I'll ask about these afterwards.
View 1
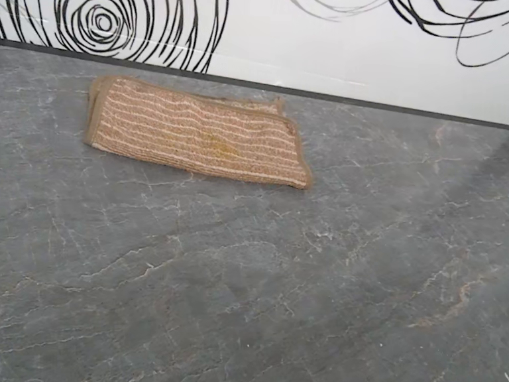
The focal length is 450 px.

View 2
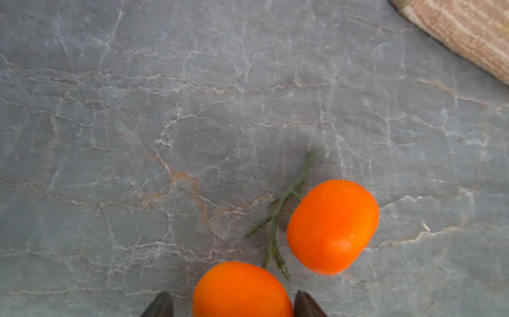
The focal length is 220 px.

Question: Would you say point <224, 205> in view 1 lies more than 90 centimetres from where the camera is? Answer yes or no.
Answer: No

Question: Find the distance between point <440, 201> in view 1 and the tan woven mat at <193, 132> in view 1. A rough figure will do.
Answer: 34 centimetres

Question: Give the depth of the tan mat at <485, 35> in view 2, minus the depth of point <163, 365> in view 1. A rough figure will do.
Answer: -15 centimetres

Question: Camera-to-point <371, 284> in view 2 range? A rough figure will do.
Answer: 13 centimetres

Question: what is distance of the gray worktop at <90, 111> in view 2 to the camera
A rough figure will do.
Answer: 11 centimetres

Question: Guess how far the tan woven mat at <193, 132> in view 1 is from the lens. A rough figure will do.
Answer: 50 centimetres

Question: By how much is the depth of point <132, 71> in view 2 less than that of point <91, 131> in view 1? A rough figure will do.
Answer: 32 centimetres

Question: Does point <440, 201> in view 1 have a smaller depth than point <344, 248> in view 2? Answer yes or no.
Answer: No

